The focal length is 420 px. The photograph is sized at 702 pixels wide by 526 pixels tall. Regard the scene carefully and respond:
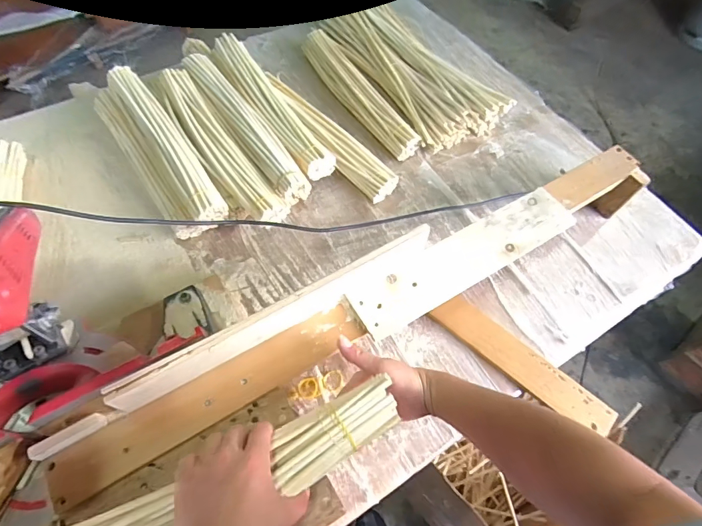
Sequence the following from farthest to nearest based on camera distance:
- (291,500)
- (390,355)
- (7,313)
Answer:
(390,355) > (291,500) > (7,313)

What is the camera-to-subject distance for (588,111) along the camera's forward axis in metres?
2.081

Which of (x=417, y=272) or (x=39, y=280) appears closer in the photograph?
(x=417, y=272)

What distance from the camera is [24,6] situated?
5.542ft

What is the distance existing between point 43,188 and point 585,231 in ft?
3.342

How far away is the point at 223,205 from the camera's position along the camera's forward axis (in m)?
0.690

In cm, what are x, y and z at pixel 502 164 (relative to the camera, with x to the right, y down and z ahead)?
(30.7, -20.0, 85.1)

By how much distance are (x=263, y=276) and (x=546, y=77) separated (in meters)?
1.929

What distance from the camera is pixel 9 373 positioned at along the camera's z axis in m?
0.509

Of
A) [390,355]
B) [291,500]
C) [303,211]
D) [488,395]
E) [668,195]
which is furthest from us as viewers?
[668,195]

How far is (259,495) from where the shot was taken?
1.201 ft

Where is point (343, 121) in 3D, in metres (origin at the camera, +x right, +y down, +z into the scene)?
(-0.016, -0.298, 0.879)

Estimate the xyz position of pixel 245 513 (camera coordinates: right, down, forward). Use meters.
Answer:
(-0.088, 0.209, 0.349)

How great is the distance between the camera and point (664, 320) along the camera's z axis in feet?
5.228

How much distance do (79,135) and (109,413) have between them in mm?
646

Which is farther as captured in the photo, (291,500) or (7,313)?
(291,500)

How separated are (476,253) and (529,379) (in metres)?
0.222

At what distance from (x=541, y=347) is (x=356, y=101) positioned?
23.33 inches

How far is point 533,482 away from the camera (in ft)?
1.295

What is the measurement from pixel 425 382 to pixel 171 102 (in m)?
0.671

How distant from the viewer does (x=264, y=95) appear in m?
0.795

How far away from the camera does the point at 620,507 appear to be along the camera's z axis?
33.8 cm

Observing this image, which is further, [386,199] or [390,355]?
[386,199]
